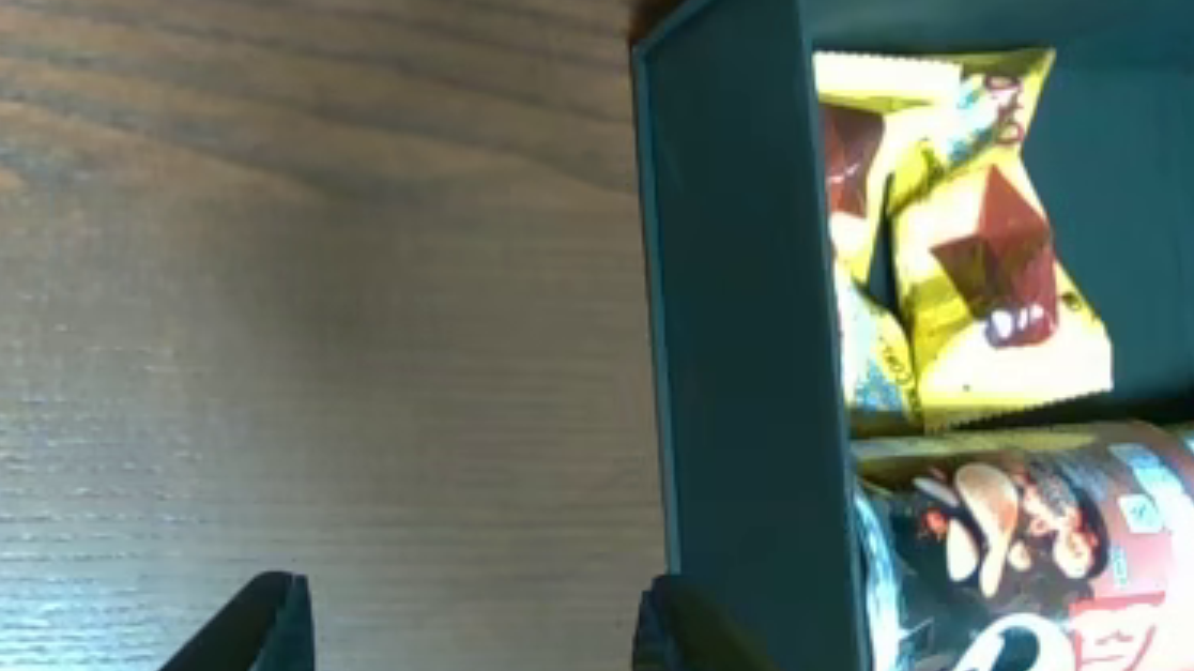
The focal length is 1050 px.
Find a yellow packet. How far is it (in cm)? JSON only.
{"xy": [1012, 351], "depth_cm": 26.2}
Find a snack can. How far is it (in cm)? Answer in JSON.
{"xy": [1060, 560], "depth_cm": 22.2}
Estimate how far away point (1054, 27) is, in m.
0.283
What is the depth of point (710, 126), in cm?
25.3
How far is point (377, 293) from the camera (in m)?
0.269
